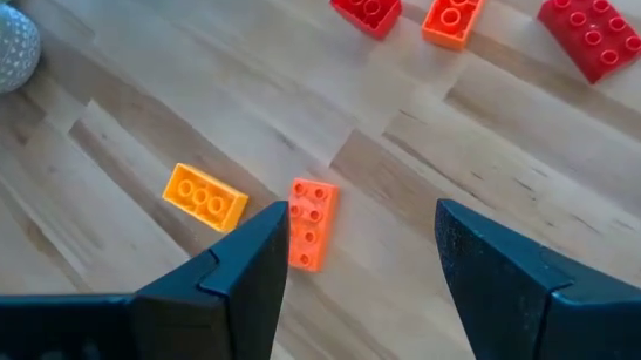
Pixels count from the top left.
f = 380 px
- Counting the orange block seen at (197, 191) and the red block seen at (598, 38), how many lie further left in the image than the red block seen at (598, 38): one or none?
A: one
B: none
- A
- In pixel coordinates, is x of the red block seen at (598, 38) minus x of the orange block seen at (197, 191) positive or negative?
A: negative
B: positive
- B
